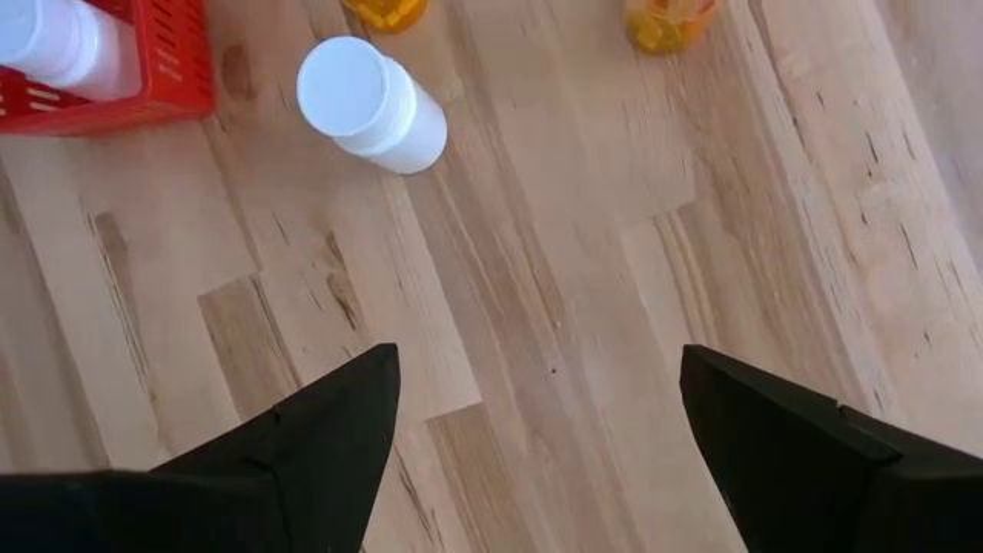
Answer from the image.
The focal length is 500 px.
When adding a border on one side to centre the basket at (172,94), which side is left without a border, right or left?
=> right
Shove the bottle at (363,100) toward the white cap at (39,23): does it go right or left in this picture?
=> left
